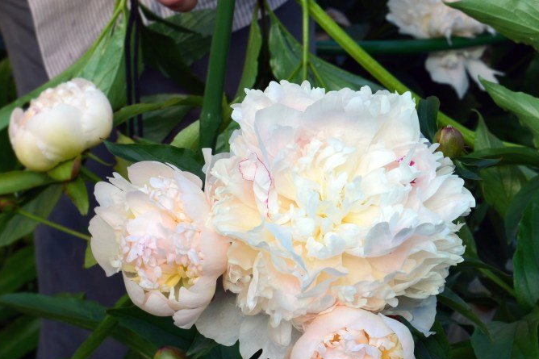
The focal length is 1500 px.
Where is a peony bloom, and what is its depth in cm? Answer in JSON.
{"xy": [329, 213], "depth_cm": 74.7}
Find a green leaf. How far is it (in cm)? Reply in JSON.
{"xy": [533, 21], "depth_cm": 93.4}
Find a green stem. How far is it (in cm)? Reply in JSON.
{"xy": [353, 47], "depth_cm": 99.1}
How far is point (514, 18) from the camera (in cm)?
93.6
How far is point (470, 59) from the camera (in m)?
1.375
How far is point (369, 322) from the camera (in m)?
0.745
